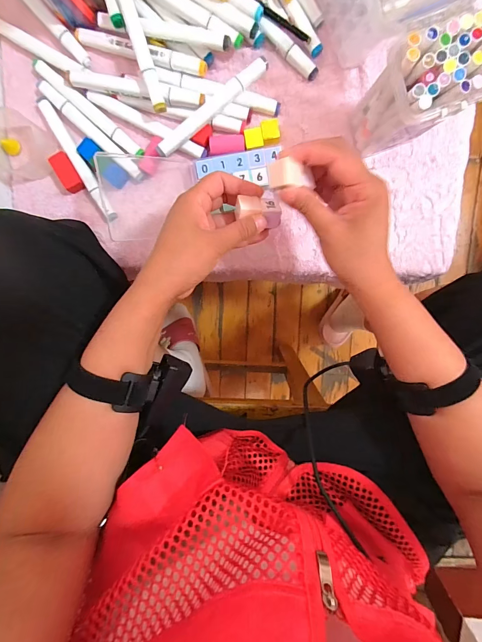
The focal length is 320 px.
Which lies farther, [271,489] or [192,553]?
[271,489]

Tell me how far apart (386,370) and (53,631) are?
338 millimetres

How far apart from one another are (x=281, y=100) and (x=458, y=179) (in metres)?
0.233

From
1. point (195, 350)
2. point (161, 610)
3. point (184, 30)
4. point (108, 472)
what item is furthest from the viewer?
point (195, 350)

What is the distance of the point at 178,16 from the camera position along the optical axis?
35.3 cm

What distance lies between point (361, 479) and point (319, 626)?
8.35 inches

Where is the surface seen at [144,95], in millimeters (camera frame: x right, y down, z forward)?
(-107, -249, 358)

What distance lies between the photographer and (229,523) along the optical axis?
0.832ft

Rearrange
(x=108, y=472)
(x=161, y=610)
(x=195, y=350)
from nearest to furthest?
1. (x=161, y=610)
2. (x=108, y=472)
3. (x=195, y=350)

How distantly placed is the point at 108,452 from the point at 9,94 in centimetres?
42.3

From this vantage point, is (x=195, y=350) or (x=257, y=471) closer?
(x=257, y=471)

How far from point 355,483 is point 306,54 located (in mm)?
482

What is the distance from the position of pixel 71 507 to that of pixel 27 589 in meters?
0.055

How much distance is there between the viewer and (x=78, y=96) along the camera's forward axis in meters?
0.375

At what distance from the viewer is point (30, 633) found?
0.202 metres

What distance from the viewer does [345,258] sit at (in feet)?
0.918

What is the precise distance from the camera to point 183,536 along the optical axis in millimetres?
255

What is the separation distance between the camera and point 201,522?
257mm

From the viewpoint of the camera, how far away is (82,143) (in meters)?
0.380

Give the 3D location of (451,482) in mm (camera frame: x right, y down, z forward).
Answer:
(200, 154, 308)

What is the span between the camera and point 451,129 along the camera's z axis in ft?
1.256

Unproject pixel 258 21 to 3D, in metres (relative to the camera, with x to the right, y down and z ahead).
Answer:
(0.019, -0.323, 0.350)

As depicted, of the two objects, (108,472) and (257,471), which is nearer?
(108,472)
